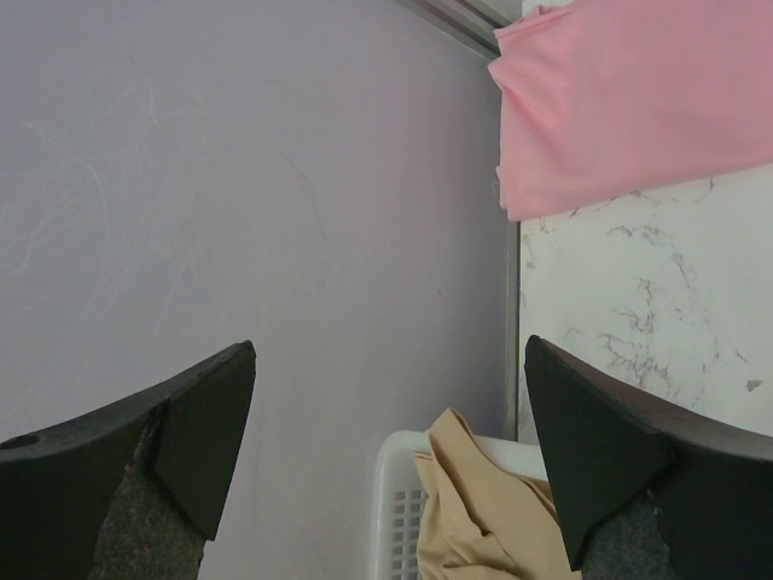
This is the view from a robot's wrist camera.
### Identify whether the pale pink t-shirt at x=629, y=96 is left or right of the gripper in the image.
Right

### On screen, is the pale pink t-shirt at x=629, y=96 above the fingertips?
Yes

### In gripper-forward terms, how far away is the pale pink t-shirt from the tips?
9 in

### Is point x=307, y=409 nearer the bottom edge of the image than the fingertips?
Yes

